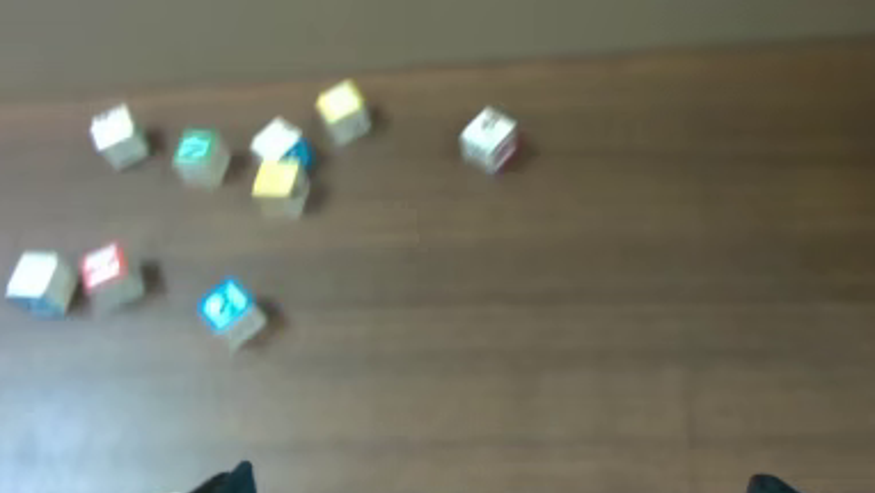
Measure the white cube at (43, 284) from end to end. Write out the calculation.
Real size ≈ 4.4 cm
Opposite edges: (30, 311), (58, 256)
Size in pixels = √((58 − 30)² + (311 − 256)²) = 62 px
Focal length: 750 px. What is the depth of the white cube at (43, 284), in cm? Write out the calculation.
Depth = focal length × real size ÷ size in pixels = 750 × 4.4 ÷ 62 = 53.2 cm
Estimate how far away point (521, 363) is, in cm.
50.1
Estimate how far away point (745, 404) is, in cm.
47.4
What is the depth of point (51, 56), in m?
0.633
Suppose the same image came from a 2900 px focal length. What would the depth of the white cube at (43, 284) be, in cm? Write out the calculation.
Depth = focal length × real size ÷ size in pixels = 2900 × 4.4 ÷ 62 = 205.8 cm
